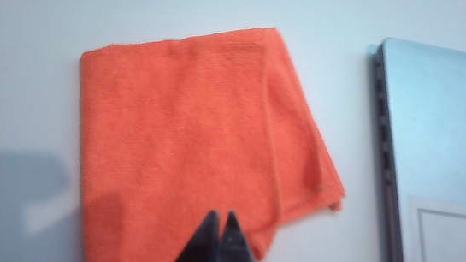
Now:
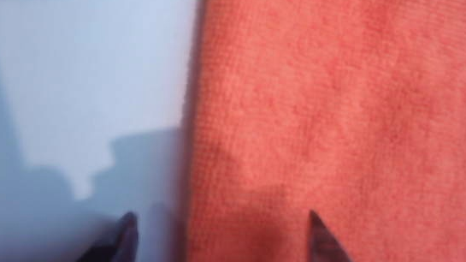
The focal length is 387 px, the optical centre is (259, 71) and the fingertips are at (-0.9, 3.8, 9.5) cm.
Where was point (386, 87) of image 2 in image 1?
[181, 139]
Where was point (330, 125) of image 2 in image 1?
[152, 165]
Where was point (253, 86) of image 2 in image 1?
[105, 157]
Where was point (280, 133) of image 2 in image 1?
[124, 175]
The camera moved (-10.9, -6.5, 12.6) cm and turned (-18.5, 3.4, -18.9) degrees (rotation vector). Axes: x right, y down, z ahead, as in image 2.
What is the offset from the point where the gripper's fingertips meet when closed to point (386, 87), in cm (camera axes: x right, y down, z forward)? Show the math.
Same point in image 1: (181, 139)
Lens distortion: small
Corrected for the turn = (181, 139) rotated by (18.5, -3.4, 18.9) degrees = (159, -18)
Disparity in x = 159 - 386 = -227 px
Pixels from centre = 159 - 259 = -100 px
Depth = (focal length · move right - pixels from centre · move ahead) / disparity = (387 · (-10.9) - (-100) · 12.6) / (-227) = (-4218.3 - (-1260)) / (-227) = -2958.3 / (-227) = 13.0 cm
Right of the camera = (x - centre x) · depth / focal length = (386 - 259) · 13.0 / 387 = 4.3 cm
Down from the camera = (y - centre y) · depth / focal length = (87 - 71) · 13.0 / 387 = 0.5 cm
Offset = (right, down, depth) - fingertips = (4.3, 0.5, 13.0) - (-0.9, 3.8, 9.5) = (5.2, -3.3, 3.5) cm
Between the fingers? no
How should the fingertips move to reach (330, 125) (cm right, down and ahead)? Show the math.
Same point in image 1: (152, 165)
Lens distortion: small
Corrected for the turn = (152, 165) rotated by (18.5, -3.4, 18.9) degrees = (124, -3)
Disparity in x = 124 - 330 = -206 px
Pixels from centre = 124 - 259 = -135 px
Depth = (focal length · move right - pixels from centre · move ahead) / disparity = (387 · (-10.9) - (-135) · 12.6) / (-206) = (-4218.3 - (-1701)) / (-206) = -2517.3 / (-206) = 12.2 cm
Right of the camera = (x - centre x) · depth / focal length = (330 - 259) · 12.2 / 387 = 2.2 cm
Down from the camera = (y - centre y) · depth / focal length = (125 - 71) · 12.2 / 387 = 1.7 cm
Offset = (right, down, depth) - fingertips = (2.2, 1.7, 12.2) - (-0.9, 3.8, 9.5) = (3.1, -2.1, 2.7) cm
Between the fingers? no
